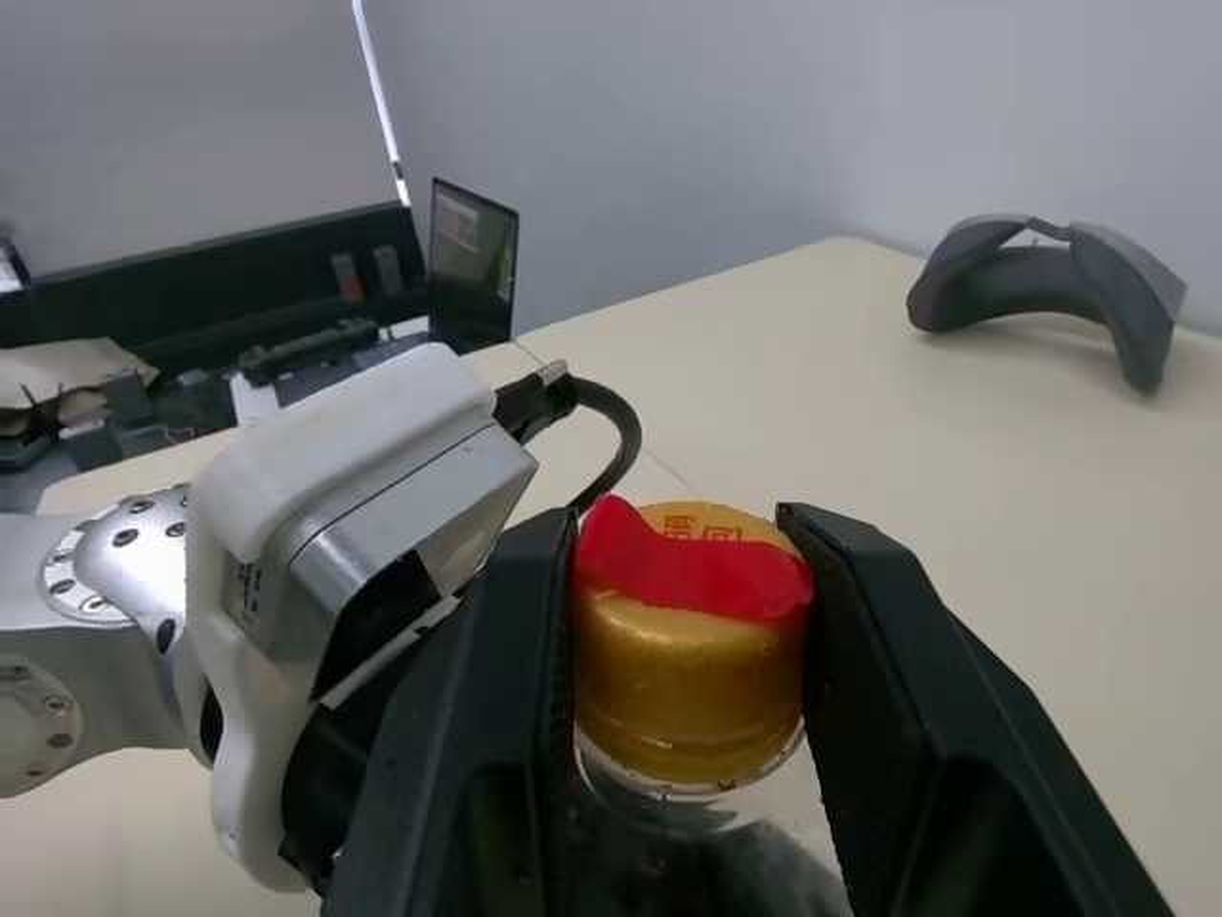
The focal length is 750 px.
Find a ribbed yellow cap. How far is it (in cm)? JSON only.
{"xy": [688, 660], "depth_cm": 7.7}
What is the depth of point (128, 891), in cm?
28.1
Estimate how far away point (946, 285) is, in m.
0.54
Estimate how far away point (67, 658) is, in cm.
16.9
